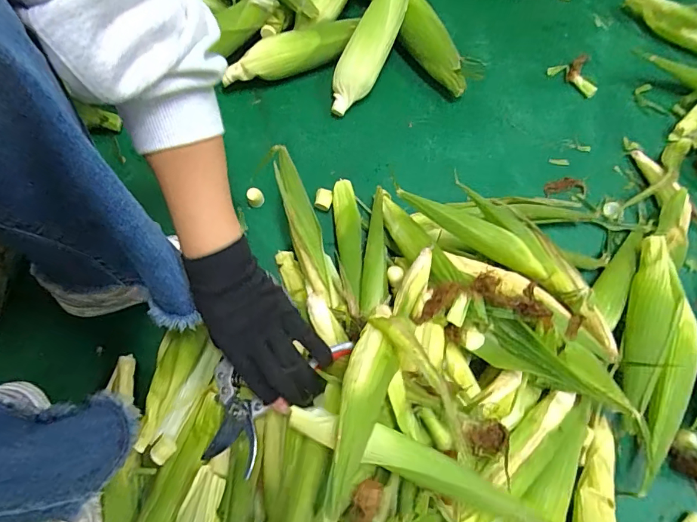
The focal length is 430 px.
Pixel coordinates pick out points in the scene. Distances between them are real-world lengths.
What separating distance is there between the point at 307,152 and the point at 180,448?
426 millimetres

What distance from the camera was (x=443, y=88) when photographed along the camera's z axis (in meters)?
0.68

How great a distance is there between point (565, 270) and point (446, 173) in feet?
0.69

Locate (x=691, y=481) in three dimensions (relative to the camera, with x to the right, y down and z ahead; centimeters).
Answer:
(36.9, 23.6, 49.5)

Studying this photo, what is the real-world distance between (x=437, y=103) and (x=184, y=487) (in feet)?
2.02

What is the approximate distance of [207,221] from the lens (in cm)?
36.9

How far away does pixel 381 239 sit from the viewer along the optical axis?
54.1 cm

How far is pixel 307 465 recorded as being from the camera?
1.286ft

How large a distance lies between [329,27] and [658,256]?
0.56 meters

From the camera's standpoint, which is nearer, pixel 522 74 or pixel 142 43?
pixel 142 43

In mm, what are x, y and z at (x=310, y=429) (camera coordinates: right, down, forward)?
(-33, 143, 376)

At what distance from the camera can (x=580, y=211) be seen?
57.6 centimetres

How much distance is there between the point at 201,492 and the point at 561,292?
1.395ft

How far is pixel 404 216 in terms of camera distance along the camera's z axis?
547mm

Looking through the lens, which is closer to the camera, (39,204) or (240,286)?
(39,204)

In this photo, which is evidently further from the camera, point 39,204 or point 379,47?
point 379,47

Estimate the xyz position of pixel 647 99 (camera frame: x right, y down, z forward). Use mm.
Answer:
(475, -259, 690)

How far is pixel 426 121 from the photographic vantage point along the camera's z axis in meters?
0.67

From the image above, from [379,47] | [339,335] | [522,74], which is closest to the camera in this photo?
[339,335]

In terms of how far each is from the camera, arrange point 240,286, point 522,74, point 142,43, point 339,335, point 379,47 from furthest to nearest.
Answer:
1. point 522,74
2. point 379,47
3. point 339,335
4. point 240,286
5. point 142,43

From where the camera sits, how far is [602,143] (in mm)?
657

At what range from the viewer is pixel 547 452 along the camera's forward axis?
1.475 ft

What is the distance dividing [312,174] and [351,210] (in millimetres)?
113
